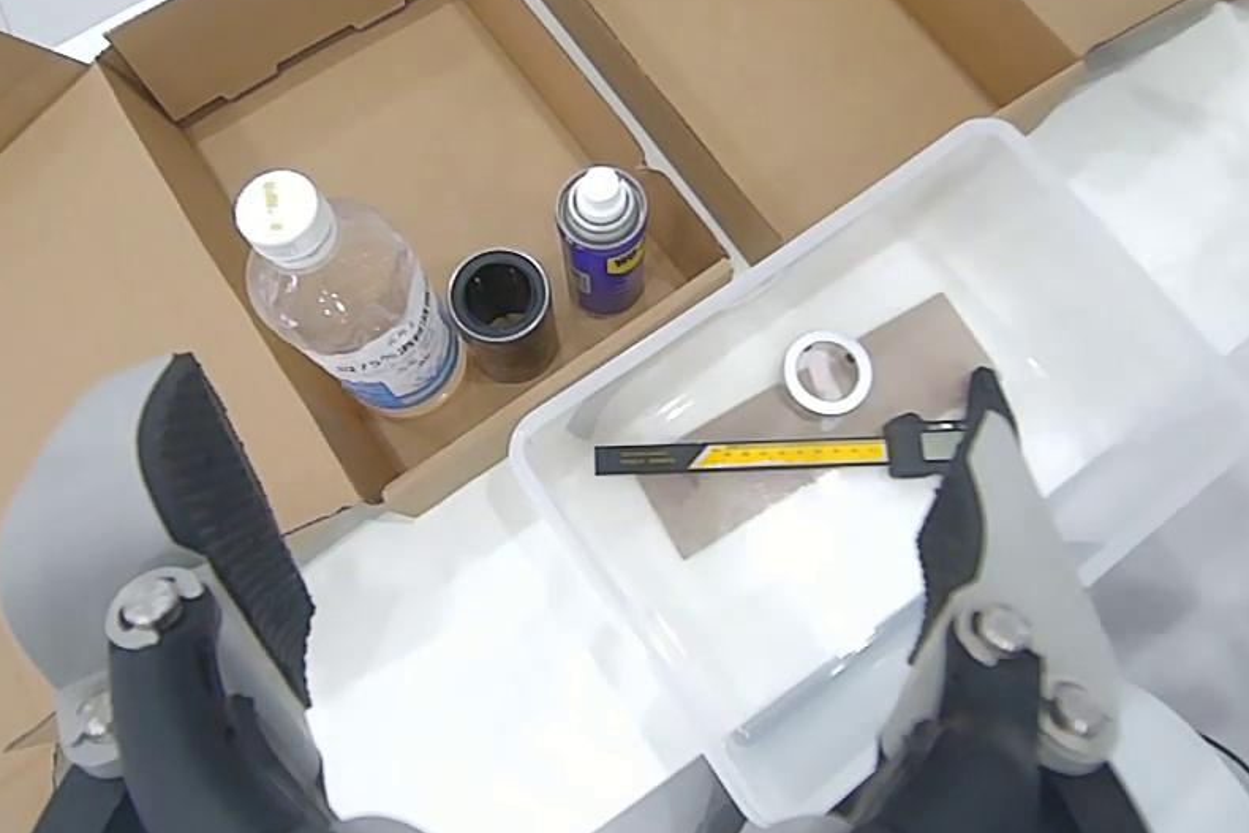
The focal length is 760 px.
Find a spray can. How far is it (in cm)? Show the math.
Position in the image: (603, 241)
Edges: (562, 241), (647, 241)
Size in the image = 647 - 562 = 85 px
Actual size: about 4.0 cm
Distance from the camera = focal length * actual size / size in the image = 760 * 4.0 / 85 = 35.8 cm
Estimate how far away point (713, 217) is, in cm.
46.1
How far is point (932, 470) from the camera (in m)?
0.406
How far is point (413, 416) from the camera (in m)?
0.414
